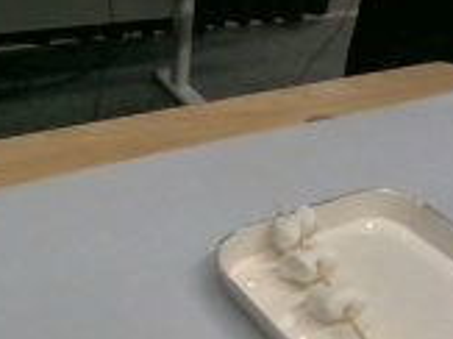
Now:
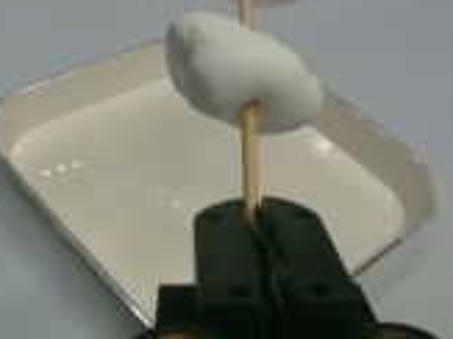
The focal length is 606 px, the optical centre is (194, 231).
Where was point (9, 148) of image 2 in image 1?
[229, 273]
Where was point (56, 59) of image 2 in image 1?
[254, 208]
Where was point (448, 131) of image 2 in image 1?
out of view
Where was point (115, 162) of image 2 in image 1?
[306, 289]
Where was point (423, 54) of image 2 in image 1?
out of view
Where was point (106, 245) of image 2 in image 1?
out of view
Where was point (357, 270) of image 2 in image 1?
out of view
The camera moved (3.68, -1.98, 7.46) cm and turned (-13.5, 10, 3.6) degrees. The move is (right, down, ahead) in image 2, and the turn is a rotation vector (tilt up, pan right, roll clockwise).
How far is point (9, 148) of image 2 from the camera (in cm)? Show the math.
Same point in image 1: (229, 273)
Lens distortion: small
With the camera's turn undone = (229, 273) rotated by (13.5, -10, -3.6) degrees = (120, 130)
Shift in x = 120 - 9 = 111 px
Pixels from centre = 120 - 194 = -74 px
Depth = (focal length * move right - pixels from centre * move ahead) / shift = (606 * 3.68 - (-74) * 7.46) / 111 = (2230.08 - (-552.04)) / 111 = 2782.12 / 111 = 25.1 cm
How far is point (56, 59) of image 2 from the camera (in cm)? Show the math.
Same point in image 1: (254, 208)
Lens distortion: small
With the camera's turn undone = (254, 208) rotated by (13.5, -10, -3.6) degrees = (142, 60)
Shift in x = 142 - 56 = 86 px
Pixels from centre = 142 - 194 = -52 px
Depth = (focal length * move right - pixels from centre * move ahead) / shift = (606 * 3.68 - (-52) * 7.46) / 86 = (2230.08 - (-387.92)) / 86 = 2618 / 86 = 30.4 cm
